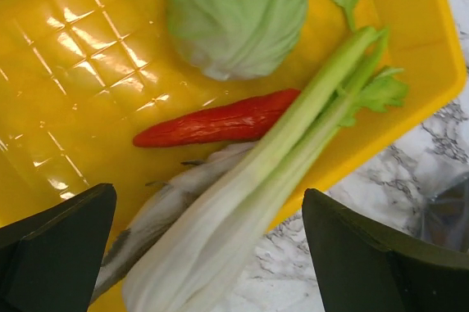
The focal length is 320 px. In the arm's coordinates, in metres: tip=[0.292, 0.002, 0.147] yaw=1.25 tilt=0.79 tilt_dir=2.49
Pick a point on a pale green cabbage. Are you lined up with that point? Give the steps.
Pale green cabbage: at (236, 8)
Spot straight below the gripper: (163, 159)
Error right in the image: about 0.031 m
Error up in the image: about 0.099 m
Image right, in the arm's axes = (cos(yaw), sin(yaw)) = (cos(1.25), sin(1.25)) = (0.315, 0.949)
Image up, in the arm's axes = (-sin(yaw), cos(yaw)) = (-0.949, 0.315)
Move = error right * image right + error up * image up = 0.031 * (0.315, 0.949) + 0.099 * (-0.949, 0.315) = (-0.084, 0.061) m
Target = tip + move = (0.292, 0.002) + (-0.084, 0.061) = (0.208, 0.063) m
Length of the move = sqrt((-0.084)^2 + 0.061^2) = 0.104 m
Lined up (within 0.02 m)? 0.104 >= 0.02, so no
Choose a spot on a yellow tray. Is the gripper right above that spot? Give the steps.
Yellow tray: at (68, 66)
Spot straight below the gripper: (163, 159)
Error right in the image: about -0.070 m
Error up in the image: about 0.074 m
Image right, in the arm's axes = (cos(yaw), sin(yaw)) = (cos(1.25), sin(1.25)) = (0.315, 0.949)
Image up, in the arm's axes = (-sin(yaw), cos(yaw)) = (-0.949, 0.315)
Move = error right * image right + error up * image up = -0.070 * (0.315, 0.949) + 0.074 * (-0.949, 0.315) = (-0.092, -0.043) m
Target = tip + move = (0.292, 0.002) + (-0.092, -0.043) = (0.200, -0.041) m
Length of the move = sqrt((-0.092)^2 + (-0.043)^2) = 0.102 m
Lined up (within 0.02 m)? 0.102 >= 0.02, so no
